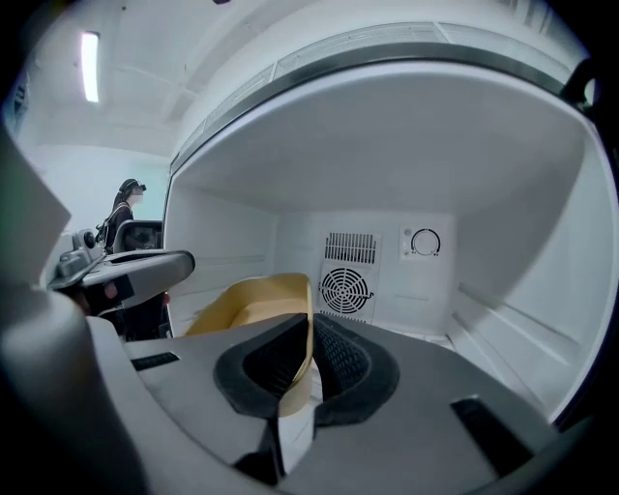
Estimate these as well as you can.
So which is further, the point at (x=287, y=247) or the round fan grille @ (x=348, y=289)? point at (x=287, y=247)
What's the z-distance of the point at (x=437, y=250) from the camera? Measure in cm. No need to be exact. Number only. 18
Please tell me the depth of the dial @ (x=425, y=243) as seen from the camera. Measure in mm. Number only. 186
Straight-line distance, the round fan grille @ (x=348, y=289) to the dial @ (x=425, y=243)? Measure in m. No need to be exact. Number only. 0.15
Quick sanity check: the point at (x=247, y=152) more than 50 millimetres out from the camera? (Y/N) Y
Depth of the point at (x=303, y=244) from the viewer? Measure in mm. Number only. 292
